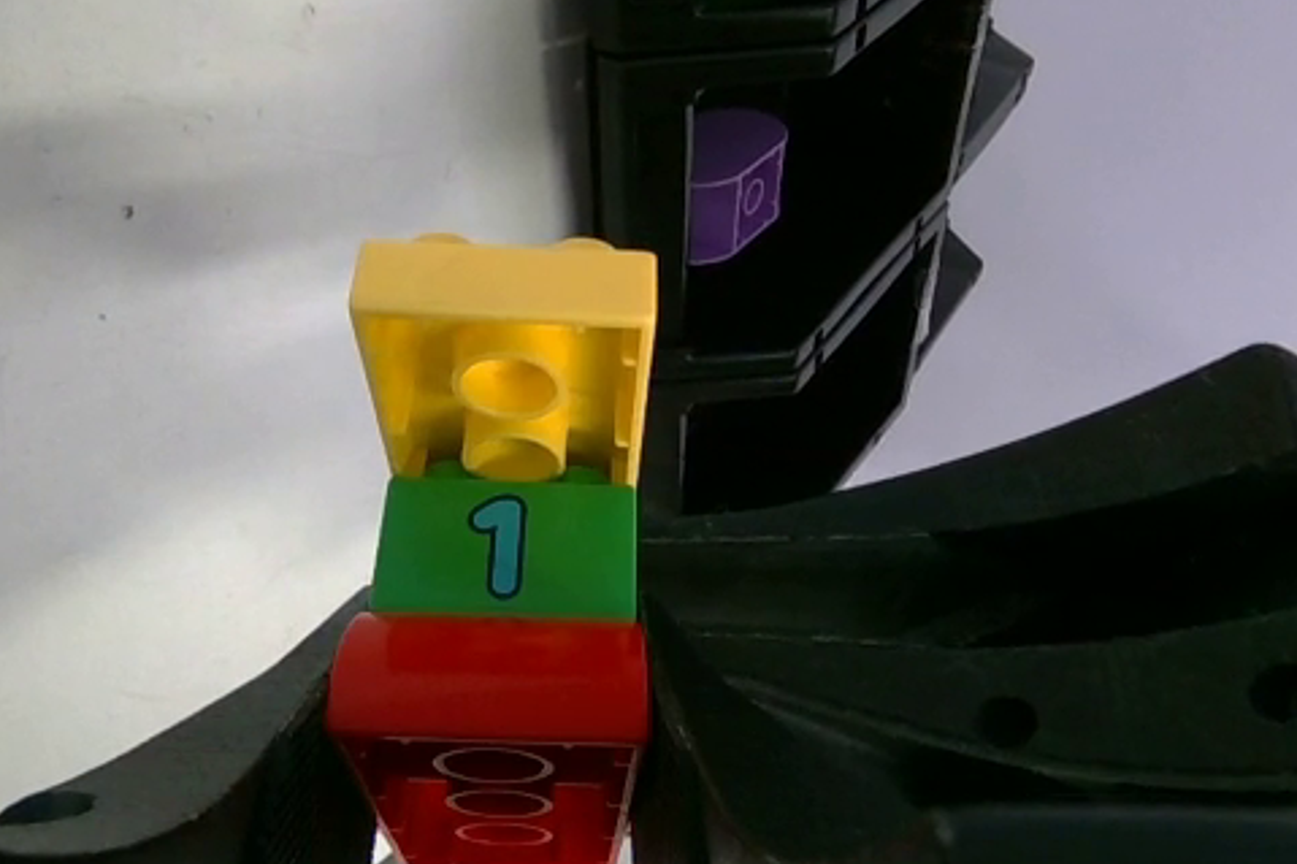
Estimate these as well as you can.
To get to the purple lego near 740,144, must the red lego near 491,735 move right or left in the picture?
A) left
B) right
B
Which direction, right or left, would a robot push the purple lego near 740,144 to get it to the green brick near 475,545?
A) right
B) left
B
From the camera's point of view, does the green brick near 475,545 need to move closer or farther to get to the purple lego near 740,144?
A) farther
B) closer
A
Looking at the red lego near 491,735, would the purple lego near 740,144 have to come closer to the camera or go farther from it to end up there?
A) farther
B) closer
B
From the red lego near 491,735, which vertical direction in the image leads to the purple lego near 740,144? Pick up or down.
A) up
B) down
A
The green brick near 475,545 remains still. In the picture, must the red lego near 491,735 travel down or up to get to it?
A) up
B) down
A
